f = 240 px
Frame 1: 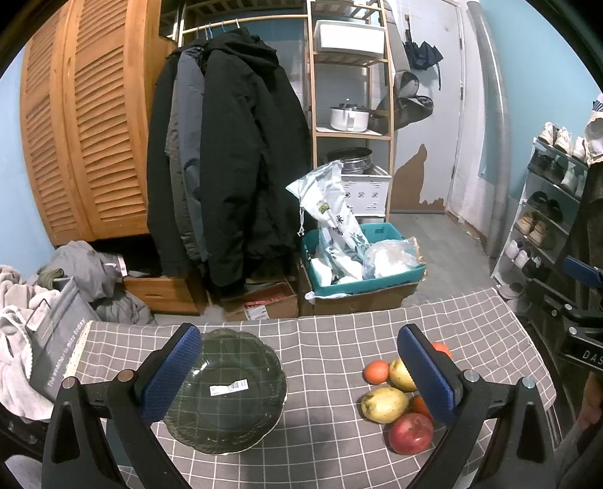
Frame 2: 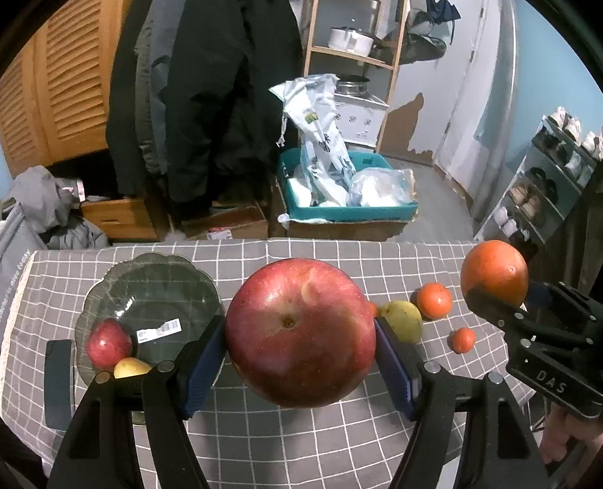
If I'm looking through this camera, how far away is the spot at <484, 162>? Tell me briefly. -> Maybe 1273 mm.
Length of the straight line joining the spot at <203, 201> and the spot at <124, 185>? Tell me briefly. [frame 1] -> Around 351 mm.
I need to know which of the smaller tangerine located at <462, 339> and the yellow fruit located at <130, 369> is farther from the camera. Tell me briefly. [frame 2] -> Probably the smaller tangerine.
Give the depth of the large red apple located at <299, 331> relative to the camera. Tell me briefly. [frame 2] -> About 86 mm.
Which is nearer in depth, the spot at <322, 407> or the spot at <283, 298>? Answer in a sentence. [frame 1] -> The nearer one is the spot at <322, 407>.
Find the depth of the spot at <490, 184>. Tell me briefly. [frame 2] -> Around 1147 mm.
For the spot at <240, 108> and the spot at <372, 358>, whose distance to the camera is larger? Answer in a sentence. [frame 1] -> The more distant is the spot at <240, 108>.
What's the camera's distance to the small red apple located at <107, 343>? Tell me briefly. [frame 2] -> 203 mm from the camera.
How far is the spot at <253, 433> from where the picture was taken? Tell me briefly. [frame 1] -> 290 mm or so.
